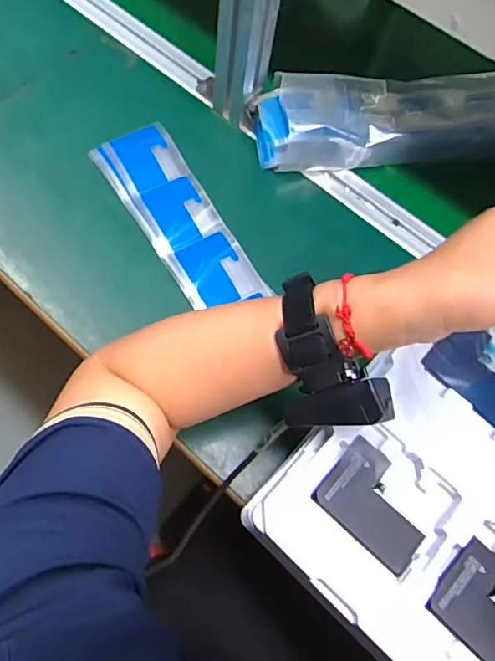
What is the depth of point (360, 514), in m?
0.36
